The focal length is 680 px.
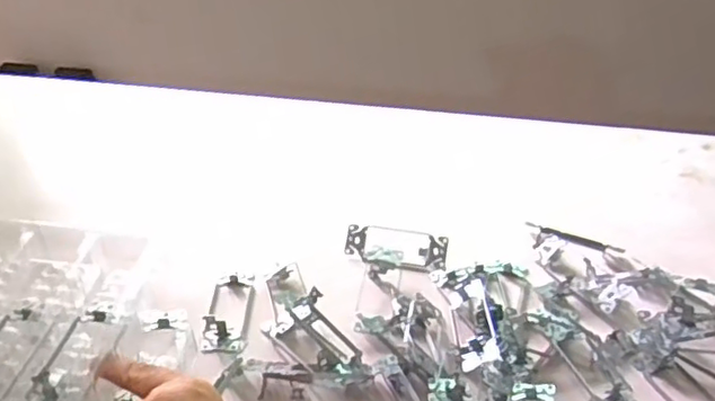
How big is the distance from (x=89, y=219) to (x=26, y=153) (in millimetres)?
182

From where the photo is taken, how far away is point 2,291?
500mm

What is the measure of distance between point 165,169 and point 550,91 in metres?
1.33

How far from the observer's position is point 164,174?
0.86m

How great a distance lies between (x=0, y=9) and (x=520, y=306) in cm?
154.0

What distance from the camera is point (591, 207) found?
757mm

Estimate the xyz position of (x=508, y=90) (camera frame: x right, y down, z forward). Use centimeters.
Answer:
(42.9, -31.3, 192.5)

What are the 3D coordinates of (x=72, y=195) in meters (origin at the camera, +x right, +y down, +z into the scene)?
(-0.340, -0.006, 0.806)

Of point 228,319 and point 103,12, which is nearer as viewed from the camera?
point 228,319

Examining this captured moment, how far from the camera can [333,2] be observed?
5.742 feet

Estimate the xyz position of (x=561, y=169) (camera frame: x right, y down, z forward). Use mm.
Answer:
(244, -37, 809)

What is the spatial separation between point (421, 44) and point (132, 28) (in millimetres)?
762

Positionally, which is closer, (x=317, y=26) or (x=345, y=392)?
(x=345, y=392)

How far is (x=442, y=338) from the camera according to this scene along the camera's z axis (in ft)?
2.02

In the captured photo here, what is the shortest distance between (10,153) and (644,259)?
76.5 cm

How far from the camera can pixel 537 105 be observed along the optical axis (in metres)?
1.93

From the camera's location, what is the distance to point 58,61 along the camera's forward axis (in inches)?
68.84

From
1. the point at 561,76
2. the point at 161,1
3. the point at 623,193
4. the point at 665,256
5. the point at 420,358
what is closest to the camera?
the point at 420,358

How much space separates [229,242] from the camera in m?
0.72

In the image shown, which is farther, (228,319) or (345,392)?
(228,319)

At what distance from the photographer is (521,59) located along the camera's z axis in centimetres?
187.4

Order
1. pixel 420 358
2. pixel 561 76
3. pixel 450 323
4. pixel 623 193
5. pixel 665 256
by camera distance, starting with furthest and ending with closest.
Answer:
1. pixel 561 76
2. pixel 623 193
3. pixel 665 256
4. pixel 450 323
5. pixel 420 358

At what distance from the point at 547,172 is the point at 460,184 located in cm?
10.5
